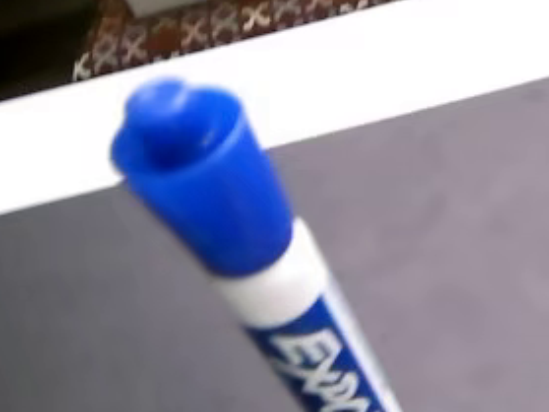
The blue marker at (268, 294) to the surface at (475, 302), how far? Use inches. 4 inches
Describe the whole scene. A capped whiteboard marker is seen close up, slanting in from the bottom of the photo over a plain grey surface. A white strip runs across behind it, with a patterned area beyond. The picture is a little blurry.
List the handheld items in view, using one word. Marker
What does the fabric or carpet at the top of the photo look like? It is reddish-brown with a repeating pattern of pale, cross-like shapes.
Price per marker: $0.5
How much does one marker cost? One marker costs $0.5.
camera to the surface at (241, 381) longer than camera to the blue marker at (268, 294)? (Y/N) Y
